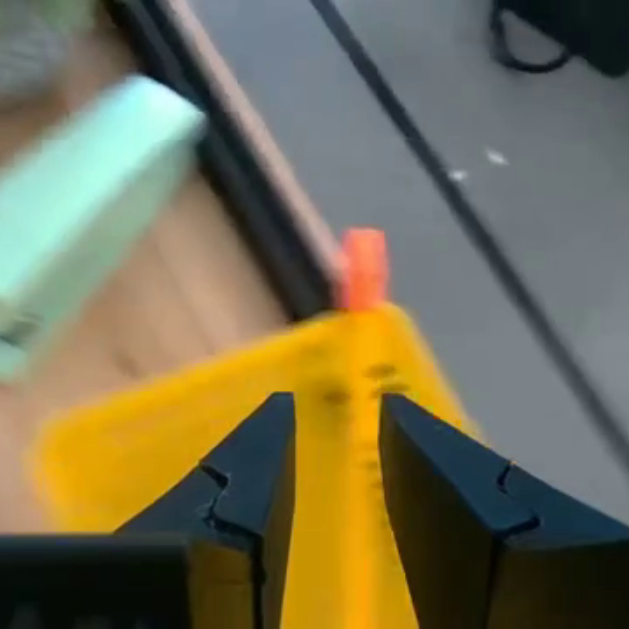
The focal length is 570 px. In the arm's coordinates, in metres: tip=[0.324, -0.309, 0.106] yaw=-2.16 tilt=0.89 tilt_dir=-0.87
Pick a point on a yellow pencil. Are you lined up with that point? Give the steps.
Yellow pencil: at (362, 416)
Where the gripper would land if lowered straight down: (225, 500)
Offset right in the image ≈ 0.035 m
Offset up in the image ≈ 0.022 m
Image right, in the arm's axes = (cos(yaw), sin(yaw)) = (cos(-2.16), sin(-2.16)) = (-0.556, -0.831)
Image up, in the arm's axes = (-sin(yaw), cos(yaw)) = (0.831, -0.556)
Move = offset right × image right + offset up × image up = 0.035 × (-0.556, -0.831) + 0.022 × (0.831, -0.556) = (-0.001, -0.041) m
Goal = tip + move = (0.324, -0.309) + (-0.001, -0.041) = (0.323, -0.350) m
Distance to move = √((-0.001)² + (-0.041)²) = 0.041 m
Lined up (within 0.02 m)? 0.041 ≥ 0.02, so no
